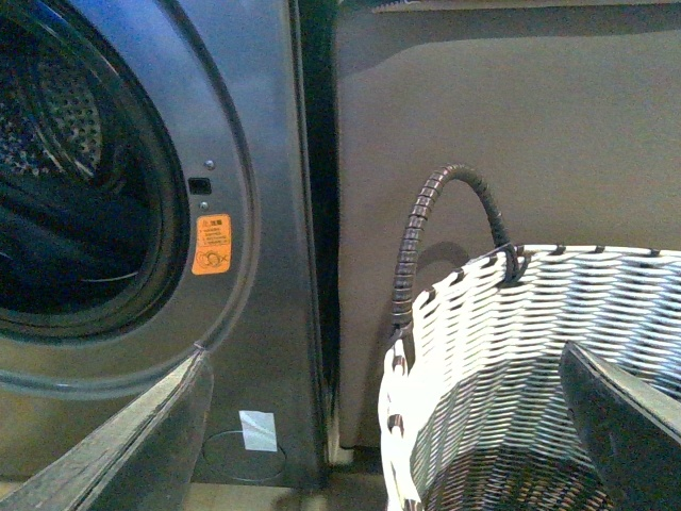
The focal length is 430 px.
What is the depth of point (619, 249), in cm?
33.0
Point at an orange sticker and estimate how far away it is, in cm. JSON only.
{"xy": [211, 244], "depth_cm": 38.0}
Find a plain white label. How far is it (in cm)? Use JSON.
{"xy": [256, 430], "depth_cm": 50.0}
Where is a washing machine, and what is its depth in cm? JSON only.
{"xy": [266, 161], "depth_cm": 33.6}
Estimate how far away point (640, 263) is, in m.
0.331
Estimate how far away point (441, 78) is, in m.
0.314
